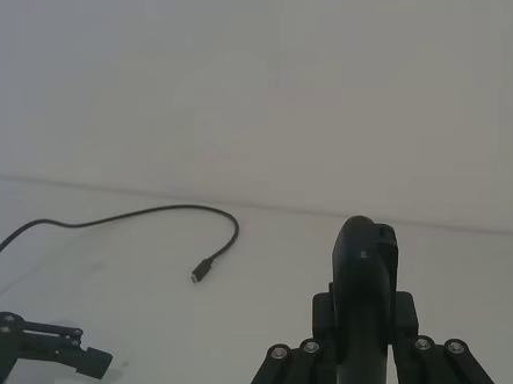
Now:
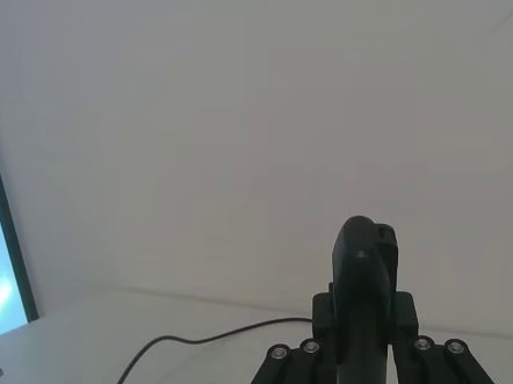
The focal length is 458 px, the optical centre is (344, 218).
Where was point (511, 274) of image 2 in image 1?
[402, 165]
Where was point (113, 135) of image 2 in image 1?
out of view
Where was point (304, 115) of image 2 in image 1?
out of view
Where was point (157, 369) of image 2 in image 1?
[31, 253]
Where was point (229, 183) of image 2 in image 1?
[109, 54]
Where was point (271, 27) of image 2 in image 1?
out of view
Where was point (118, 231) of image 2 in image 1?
out of view
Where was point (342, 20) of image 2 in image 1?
out of view
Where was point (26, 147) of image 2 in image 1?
out of view
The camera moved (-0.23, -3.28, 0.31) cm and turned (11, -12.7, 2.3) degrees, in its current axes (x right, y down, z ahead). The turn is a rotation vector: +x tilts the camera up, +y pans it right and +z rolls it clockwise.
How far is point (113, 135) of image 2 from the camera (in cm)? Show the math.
Same point in image 1: out of view, so can't triangulate
Depth by eye ~ 74.4 cm
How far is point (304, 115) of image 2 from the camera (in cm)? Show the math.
Same point in image 1: out of view, so can't triangulate
Depth by eye ~ 61.0 cm
